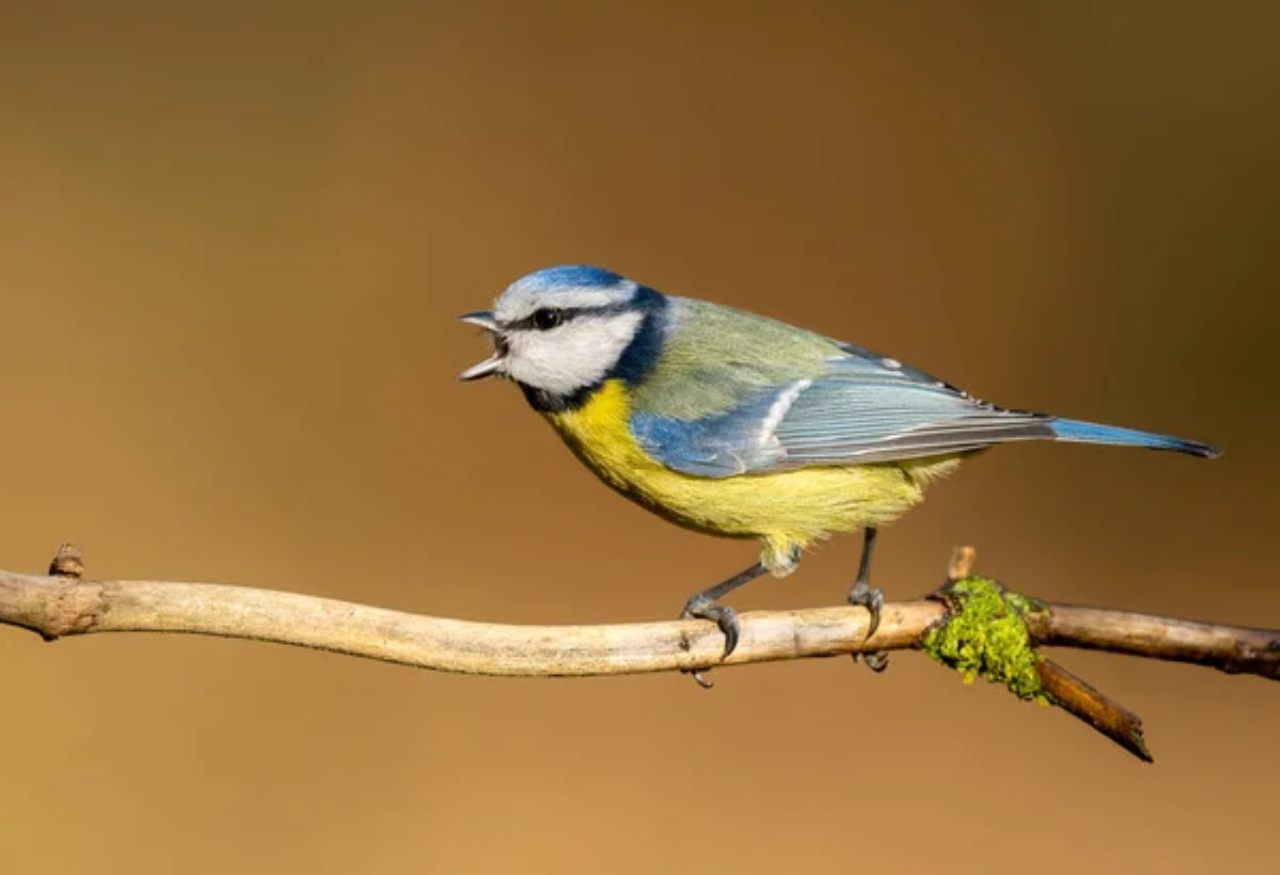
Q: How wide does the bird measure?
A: 5 cm
